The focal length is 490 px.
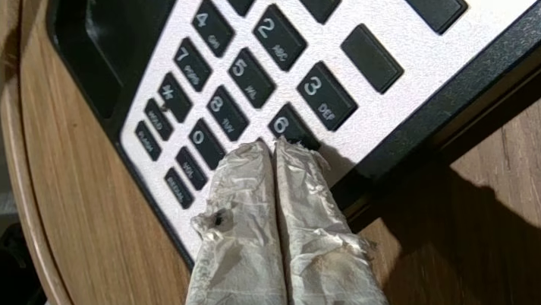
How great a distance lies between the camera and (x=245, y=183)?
0.335 feet

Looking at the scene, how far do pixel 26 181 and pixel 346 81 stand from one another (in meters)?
0.277

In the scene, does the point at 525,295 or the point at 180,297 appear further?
the point at 180,297

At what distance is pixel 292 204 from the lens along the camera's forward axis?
0.309ft

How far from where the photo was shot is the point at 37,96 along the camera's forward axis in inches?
11.66

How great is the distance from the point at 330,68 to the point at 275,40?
0.018 metres

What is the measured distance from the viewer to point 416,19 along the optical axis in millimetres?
103

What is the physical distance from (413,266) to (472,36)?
88mm

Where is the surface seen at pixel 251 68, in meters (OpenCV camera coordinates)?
(-0.006, -0.022, 0.134)

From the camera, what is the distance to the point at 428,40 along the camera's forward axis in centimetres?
10.2

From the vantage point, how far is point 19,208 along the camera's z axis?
1.053ft

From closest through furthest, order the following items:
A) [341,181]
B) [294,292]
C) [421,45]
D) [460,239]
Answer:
[294,292] < [421,45] < [341,181] < [460,239]

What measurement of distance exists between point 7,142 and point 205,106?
23.3cm

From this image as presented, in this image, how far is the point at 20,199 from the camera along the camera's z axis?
320 millimetres

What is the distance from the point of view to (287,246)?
0.281 ft

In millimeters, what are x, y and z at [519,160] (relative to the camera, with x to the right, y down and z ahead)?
(67, 3, 138)
